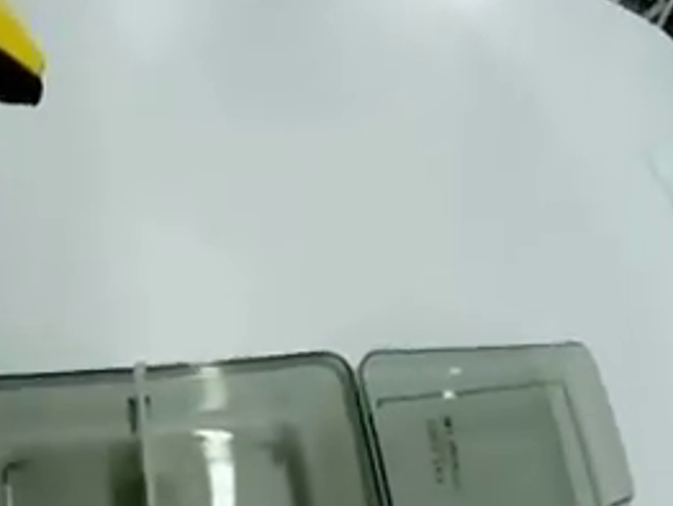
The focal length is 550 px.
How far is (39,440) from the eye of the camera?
14.5 cm

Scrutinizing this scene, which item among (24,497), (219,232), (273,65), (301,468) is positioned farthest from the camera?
(273,65)

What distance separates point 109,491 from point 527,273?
0.217m

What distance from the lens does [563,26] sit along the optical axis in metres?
0.572

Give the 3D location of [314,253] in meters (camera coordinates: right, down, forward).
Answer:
(-0.009, 0.000, 0.228)

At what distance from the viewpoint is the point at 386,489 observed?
136mm

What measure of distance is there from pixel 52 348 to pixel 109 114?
0.132m

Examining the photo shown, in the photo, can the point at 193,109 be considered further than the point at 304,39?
No

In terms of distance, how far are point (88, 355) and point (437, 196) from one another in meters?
0.186

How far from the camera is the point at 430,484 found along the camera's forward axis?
15.1 centimetres

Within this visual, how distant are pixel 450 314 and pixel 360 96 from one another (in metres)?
0.146

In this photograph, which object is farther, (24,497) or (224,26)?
(224,26)

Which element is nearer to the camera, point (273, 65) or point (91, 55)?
point (91, 55)

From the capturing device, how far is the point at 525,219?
0.293m

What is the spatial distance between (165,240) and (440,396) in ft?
0.394

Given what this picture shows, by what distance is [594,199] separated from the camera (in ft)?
1.111

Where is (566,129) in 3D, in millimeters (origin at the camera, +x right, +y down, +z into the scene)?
(181, -98, 386)

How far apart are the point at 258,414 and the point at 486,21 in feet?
1.454

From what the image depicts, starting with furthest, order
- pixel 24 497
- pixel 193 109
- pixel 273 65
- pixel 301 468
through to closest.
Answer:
1. pixel 273 65
2. pixel 193 109
3. pixel 301 468
4. pixel 24 497

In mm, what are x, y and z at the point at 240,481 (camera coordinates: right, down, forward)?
(-28, 72, 159)

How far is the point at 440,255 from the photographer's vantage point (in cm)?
25.2

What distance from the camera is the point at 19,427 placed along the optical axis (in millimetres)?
126

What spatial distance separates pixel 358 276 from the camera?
0.228 metres
